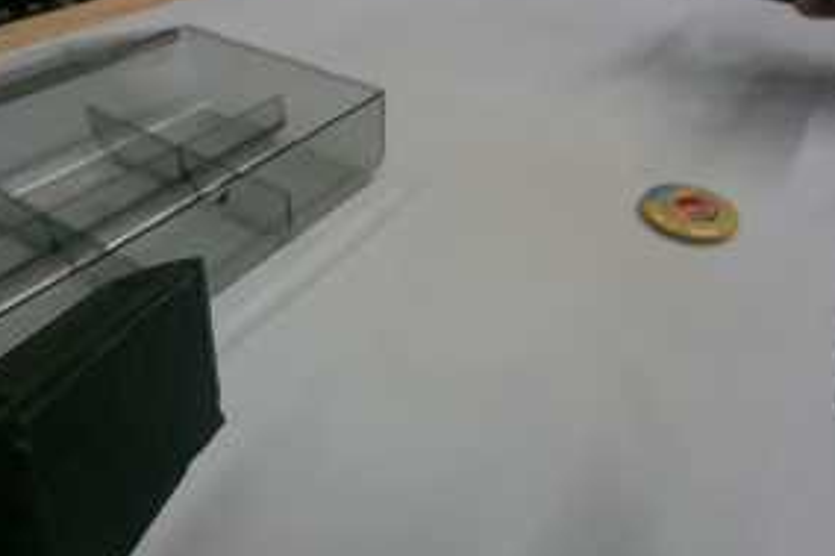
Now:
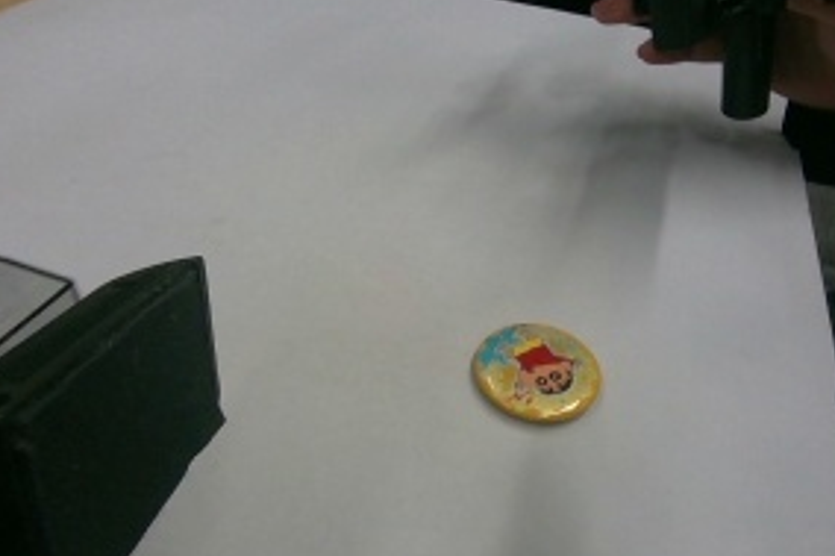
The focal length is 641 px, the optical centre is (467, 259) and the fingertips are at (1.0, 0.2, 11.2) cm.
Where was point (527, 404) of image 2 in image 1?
[680, 224]
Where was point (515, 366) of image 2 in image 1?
[672, 203]
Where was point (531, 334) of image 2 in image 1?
[685, 189]
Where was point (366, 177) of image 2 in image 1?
[554, 89]
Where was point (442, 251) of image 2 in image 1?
[615, 137]
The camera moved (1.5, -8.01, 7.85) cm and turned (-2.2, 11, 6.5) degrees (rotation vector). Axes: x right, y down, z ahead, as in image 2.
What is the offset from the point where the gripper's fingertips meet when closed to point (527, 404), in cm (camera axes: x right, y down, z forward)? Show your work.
In image 1: (680, 224)
Lens distortion: small
Corrected for the turn = (680, 224) rotated by (2.2, -11, -6.5) degrees = (544, 185)
Parallax in y = 185 - 404 = -219 px
Pixels from centre = 185 - 259 = -74 px
Depth = (focal length * move down - pixels from centre * move ahead) / parallax = (641 * (-8.01) - (-74) * 7.85) / (-219) = (-5134.41 - (-580.9)) / (-219) = -4553.51 / (-219) = 20.8 cm
Right of the camera = (x - centre x) * depth / focal length = (527 - 467) * 20.8 / 641 = 1.9 cm
Down from the camera = (y - centre y) * depth / focal length = (404 - 259) * 20.8 / 641 = 4.7 cm
From the fingertips = (right, down, depth) - fingertips = (1.9, 4.7, 20.8) - (1.0, 0.2, 11.2) = (0.9, 4.5, 9.6) cm
Between the fingers? no
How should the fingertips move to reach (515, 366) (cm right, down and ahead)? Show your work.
In image 1: (672, 203)
Lens distortion: small
Corrected for the turn = (672, 203) rotated by (2.2, -11, -6.5) degrees = (535, 166)
Parallax in y = 166 - 366 = -200 px
Pixels from centre = 166 - 259 = -93 px
Depth = (focal length * move down - pixels from centre * move ahead) / parallax = (641 * (-8.01) - (-93) * 7.85) / (-200) = (-5134.41 - (-730.05)) / (-200) = -4404.36 / (-200) = 22.0 cm
Right of the camera = (x - centre x) * depth / focal length = (515 - 467) * 22.0 / 641 = 1.6 cm
Down from the camera = (y - centre y) * depth / focal length = (366 - 259) * 22.0 / 641 = 3.7 cm
From the fingertips = (right, down, depth) - fingertips = (1.6, 3.7, 22.0) - (1.0, 0.2, 11.2) = (0.6, 3.5, 10.8) cm
Between the fingers? no
